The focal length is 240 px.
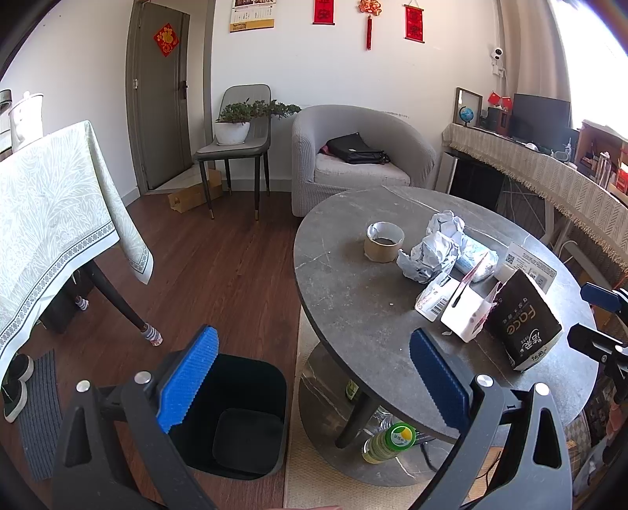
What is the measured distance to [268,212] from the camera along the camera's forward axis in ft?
4.855

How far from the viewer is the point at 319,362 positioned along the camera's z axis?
0.552 metres

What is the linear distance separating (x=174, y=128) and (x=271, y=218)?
1771mm

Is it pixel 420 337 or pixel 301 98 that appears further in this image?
pixel 301 98

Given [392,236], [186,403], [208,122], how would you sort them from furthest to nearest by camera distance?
1. [208,122]
2. [392,236]
3. [186,403]

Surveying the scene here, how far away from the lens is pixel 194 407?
1.342 feet

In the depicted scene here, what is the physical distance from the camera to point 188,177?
2123mm

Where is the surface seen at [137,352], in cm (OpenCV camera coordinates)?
(-61.4, 32.5, 63.7)

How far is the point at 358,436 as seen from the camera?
0.402 m

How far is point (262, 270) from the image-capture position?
40.57 inches

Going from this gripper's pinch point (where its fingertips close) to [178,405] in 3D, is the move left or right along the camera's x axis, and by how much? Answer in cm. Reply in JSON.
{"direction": "left", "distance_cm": 4.7}

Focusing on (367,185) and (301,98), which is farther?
(301,98)

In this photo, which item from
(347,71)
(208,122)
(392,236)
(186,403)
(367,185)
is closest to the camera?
(186,403)

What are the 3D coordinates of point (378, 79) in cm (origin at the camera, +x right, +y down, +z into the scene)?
(44.3, -120.8, 123.4)

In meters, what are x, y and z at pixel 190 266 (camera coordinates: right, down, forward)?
(-0.567, 0.028, 1.032)

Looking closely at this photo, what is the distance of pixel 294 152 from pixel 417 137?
0.642 meters

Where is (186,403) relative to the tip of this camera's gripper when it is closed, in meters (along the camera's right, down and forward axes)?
(-0.047, 0.019, -0.061)

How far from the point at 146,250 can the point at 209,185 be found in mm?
1313

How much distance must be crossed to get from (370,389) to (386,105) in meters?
1.728

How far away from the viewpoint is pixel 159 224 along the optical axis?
1.364 meters

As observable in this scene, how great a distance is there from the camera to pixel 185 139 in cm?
221.8

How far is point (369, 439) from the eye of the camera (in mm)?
359

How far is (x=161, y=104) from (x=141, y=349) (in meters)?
2.300

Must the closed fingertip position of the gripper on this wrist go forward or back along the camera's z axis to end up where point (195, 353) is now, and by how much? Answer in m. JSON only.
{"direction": "back", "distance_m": 0.045}

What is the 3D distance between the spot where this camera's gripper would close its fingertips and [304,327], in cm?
69.6

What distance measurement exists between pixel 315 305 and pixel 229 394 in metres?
0.465

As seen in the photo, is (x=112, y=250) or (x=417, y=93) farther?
(x=417, y=93)
